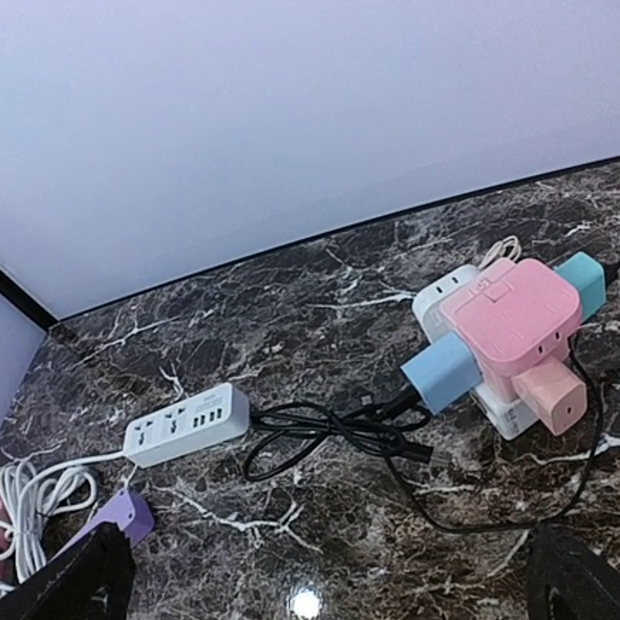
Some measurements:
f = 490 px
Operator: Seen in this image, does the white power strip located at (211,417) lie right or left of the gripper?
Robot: left
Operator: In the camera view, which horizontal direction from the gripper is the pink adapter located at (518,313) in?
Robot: right
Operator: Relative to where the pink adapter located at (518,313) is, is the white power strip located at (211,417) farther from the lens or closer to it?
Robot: farther
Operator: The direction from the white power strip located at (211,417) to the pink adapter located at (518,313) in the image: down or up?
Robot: up
